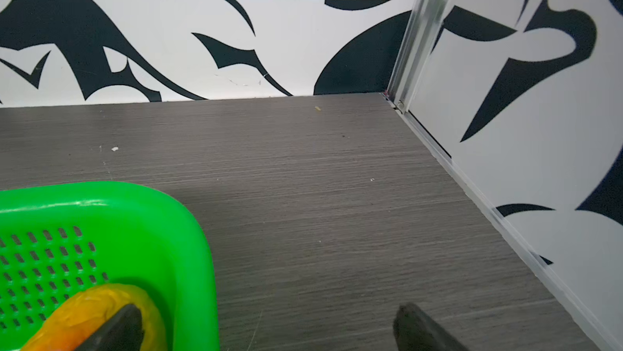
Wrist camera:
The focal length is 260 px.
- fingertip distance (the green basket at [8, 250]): 6.1 inches
